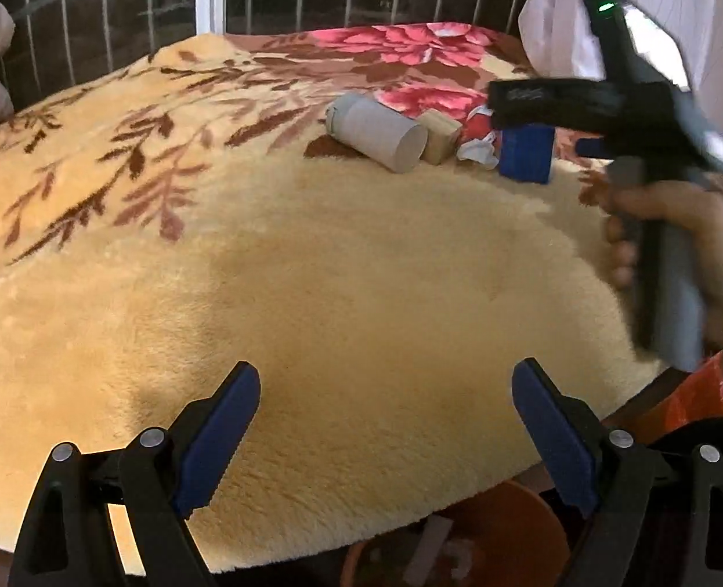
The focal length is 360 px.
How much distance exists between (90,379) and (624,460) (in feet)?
0.615

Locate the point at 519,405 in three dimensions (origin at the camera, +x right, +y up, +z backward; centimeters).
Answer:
(5.2, -3.8, -10.7)

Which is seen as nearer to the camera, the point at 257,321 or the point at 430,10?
the point at 257,321

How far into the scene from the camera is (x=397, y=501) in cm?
11.5

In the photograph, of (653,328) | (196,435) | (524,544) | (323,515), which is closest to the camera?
(196,435)

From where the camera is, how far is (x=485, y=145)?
0.273 metres

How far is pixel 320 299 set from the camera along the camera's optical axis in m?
0.154

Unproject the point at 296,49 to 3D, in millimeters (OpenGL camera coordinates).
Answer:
(-117, 404, -488)

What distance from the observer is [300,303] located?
0.499 feet

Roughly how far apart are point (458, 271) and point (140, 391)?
154 millimetres

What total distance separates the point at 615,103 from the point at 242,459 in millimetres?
222

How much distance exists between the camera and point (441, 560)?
1.316 feet

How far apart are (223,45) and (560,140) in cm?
54.1

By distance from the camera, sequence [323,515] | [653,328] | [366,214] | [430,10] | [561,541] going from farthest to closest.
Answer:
1. [430,10]
2. [561,541]
3. [366,214]
4. [653,328]
5. [323,515]

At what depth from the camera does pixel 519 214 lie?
0.707 ft

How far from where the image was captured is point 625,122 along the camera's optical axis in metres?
0.121

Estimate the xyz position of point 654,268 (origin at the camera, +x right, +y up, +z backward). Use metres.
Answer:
(0.146, 0.010, -0.134)

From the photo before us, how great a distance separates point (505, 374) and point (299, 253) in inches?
4.42

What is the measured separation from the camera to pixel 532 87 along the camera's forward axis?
162mm

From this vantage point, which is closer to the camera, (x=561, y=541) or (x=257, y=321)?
(x=257, y=321)

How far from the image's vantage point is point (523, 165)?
257mm

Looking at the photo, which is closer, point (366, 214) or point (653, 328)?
point (653, 328)

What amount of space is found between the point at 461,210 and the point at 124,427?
0.710ft
